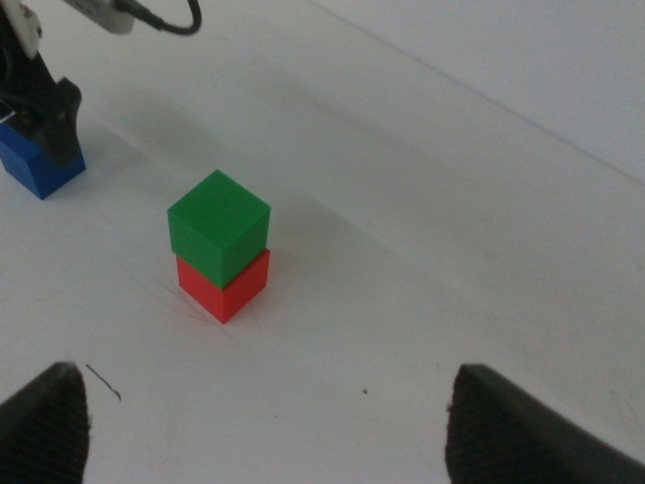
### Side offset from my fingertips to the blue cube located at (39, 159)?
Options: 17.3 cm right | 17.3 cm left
17.3 cm left

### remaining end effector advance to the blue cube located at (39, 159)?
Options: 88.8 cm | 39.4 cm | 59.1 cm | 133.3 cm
39.4 cm

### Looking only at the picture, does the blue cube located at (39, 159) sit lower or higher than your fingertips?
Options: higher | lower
higher

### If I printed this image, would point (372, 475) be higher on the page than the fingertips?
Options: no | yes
no

